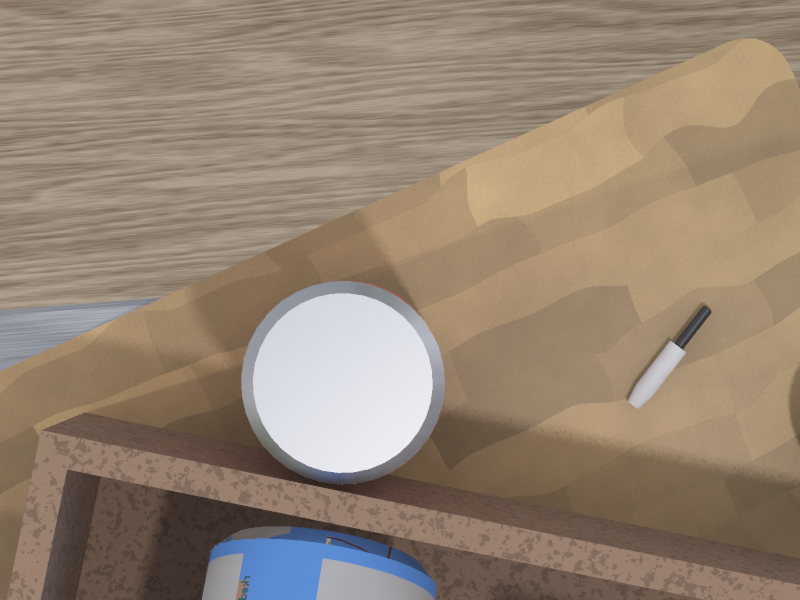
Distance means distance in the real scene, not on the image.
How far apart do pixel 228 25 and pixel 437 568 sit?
0.74 m

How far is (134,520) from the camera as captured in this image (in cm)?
98.4

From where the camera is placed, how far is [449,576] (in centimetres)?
98.4

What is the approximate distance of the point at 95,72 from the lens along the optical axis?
1.66 meters

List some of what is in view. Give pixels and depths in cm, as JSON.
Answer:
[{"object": "plug", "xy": [666, 362], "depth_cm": 97.9}]

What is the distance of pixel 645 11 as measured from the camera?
1.66 m

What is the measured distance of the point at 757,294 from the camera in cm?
98.6

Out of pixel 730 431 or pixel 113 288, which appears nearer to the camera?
pixel 730 431

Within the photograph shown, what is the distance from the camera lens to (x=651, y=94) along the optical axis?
986 mm

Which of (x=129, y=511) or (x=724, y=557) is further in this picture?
(x=129, y=511)

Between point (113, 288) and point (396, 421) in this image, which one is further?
point (113, 288)

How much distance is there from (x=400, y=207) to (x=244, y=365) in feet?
0.46

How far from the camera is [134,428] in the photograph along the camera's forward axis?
0.96 metres

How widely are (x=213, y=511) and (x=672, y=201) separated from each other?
0.20 m

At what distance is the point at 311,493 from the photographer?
866 mm

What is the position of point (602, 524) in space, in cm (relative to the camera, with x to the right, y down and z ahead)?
(7.2, 8.0, 95.5)

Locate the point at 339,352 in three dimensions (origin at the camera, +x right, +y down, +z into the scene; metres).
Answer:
(-0.020, 0.017, 0.864)

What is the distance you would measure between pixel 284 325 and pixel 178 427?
5.34 inches
